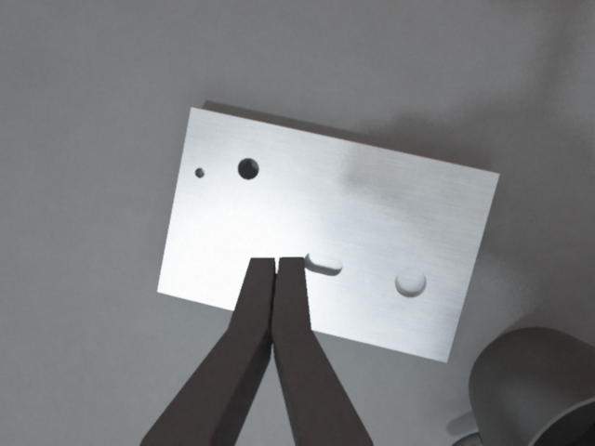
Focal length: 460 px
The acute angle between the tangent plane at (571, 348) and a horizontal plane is 85 deg.
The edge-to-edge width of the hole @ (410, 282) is 1.7 cm.
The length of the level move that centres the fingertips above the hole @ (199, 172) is 6.7 cm.
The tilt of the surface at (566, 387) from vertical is 2 deg.
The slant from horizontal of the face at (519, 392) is 86 deg.
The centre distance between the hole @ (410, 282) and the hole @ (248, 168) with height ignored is 10.8 cm.
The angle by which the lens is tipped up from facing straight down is 9 deg.
